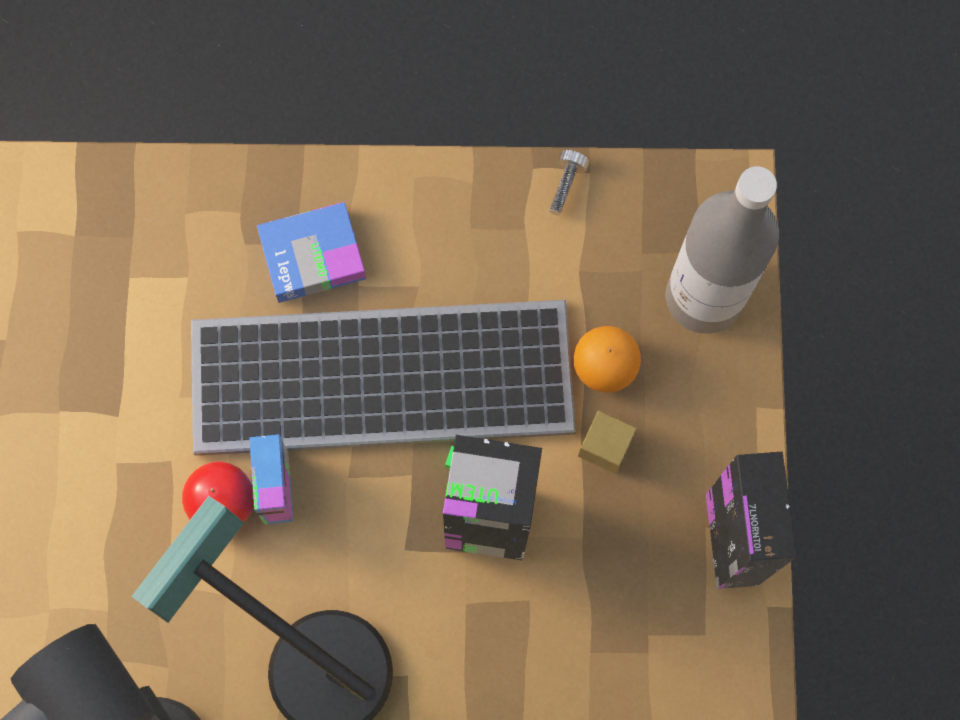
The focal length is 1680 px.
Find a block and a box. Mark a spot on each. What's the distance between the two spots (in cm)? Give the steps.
Block: at (607, 442), depth ~ 154.1 cm
Box: at (311, 252), depth ~ 159.8 cm
Gap across the image ~ 33.0 cm
Depth gap = 159.8 - 154.1 = 5.7 cm
Straight-line distance = sqrt(gap across the image**2 + depth gap**2) = sqrt(33.0**2 + 5.7**2) = 33.5 cm
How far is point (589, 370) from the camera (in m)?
1.55
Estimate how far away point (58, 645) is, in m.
1.07
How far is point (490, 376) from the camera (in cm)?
157.9
